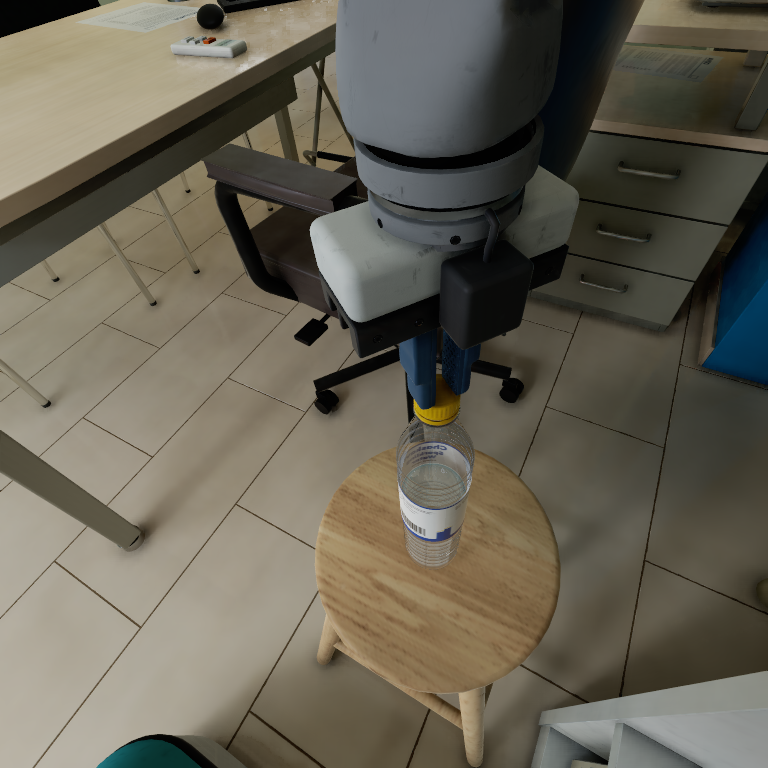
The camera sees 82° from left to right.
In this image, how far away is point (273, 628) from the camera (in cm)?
88.5

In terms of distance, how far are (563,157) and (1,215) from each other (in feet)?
2.396

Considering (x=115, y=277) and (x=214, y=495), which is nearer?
(x=214, y=495)

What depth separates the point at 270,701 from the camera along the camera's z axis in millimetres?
809

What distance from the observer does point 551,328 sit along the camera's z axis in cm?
135.0

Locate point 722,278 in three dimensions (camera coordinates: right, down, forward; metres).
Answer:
(1.027, -0.320, 1.327)

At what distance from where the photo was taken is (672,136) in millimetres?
944

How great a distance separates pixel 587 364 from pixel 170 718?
126.6cm

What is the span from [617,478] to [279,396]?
2.956 feet

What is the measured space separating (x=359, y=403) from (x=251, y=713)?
28.10 inches

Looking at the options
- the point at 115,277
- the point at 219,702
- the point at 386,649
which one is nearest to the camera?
the point at 386,649

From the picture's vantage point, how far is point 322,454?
1.129 metres

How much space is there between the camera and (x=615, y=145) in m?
1.006

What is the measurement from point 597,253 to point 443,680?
1143 millimetres

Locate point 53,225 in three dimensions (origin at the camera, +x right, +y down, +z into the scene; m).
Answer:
(-0.849, -0.407, 1.124)

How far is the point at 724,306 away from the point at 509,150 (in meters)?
1.403

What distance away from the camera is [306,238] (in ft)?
2.765

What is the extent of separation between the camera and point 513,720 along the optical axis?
2.520 feet

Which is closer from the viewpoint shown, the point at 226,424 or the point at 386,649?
the point at 386,649

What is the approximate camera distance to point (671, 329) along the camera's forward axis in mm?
1313

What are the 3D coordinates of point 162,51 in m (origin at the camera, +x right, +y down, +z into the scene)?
(-0.452, -0.679, 0.893)

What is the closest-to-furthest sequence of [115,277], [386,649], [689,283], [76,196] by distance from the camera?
[386,649]
[76,196]
[689,283]
[115,277]

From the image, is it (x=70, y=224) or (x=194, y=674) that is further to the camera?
(x=70, y=224)
